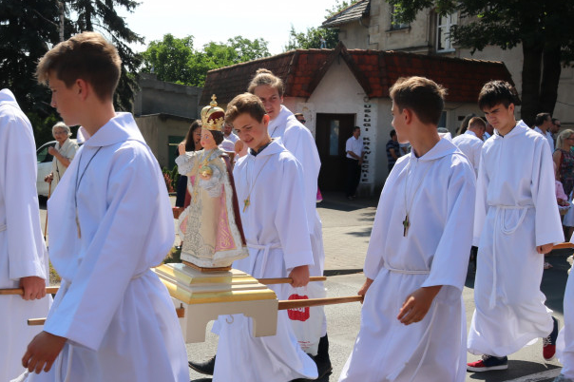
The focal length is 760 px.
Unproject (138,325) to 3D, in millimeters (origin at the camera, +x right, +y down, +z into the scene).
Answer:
(-561, 507, 2808)

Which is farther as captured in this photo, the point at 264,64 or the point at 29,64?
the point at 29,64

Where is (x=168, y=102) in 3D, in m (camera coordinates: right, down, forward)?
(-5.25, -3.93, 33.64)

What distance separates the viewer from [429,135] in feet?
13.2

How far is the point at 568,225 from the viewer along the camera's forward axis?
44.1 ft

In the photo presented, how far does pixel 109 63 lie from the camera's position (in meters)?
2.87

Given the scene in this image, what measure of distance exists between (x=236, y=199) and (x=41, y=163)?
636 inches

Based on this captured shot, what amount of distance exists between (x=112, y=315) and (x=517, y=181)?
14.5ft

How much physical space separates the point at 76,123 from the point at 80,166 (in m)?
0.22

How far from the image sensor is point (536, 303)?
6.24m

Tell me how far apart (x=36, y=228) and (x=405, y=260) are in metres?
1.88

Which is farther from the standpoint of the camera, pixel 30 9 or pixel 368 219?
pixel 30 9

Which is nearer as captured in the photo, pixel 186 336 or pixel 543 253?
pixel 186 336

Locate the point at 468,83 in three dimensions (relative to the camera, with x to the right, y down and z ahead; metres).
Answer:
(5.48, -3.24, 23.97)

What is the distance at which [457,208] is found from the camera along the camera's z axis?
3.82m

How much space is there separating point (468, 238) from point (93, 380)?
6.43ft

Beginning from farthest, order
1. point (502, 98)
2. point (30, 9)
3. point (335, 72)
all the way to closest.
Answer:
point (30, 9), point (335, 72), point (502, 98)

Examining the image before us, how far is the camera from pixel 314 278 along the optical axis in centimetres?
457

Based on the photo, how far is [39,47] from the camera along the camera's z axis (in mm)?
33783

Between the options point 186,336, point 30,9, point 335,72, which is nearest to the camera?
point 186,336

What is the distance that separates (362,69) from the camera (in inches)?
861

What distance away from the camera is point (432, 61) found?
23556 millimetres

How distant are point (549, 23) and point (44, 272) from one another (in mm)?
18983
